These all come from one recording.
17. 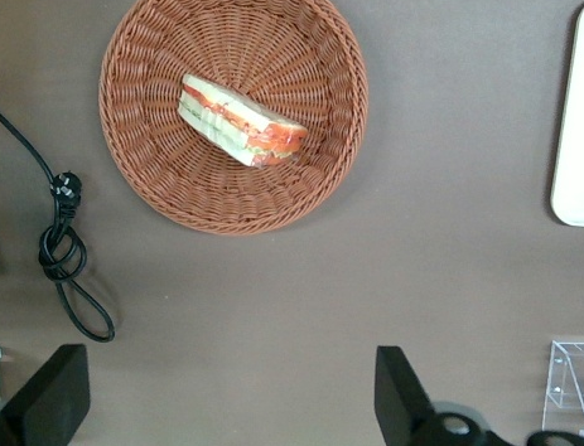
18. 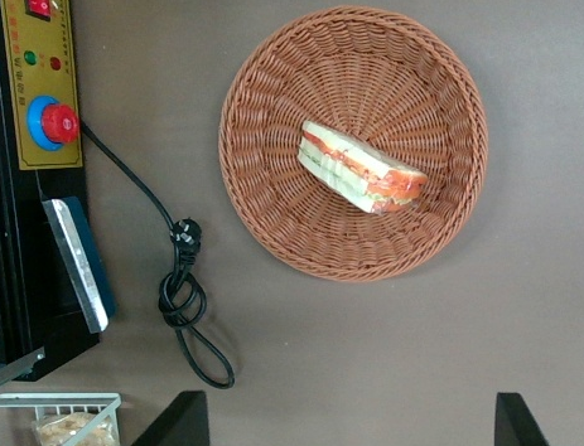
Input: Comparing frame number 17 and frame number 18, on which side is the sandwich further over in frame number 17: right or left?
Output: Left
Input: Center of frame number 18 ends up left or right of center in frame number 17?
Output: Left
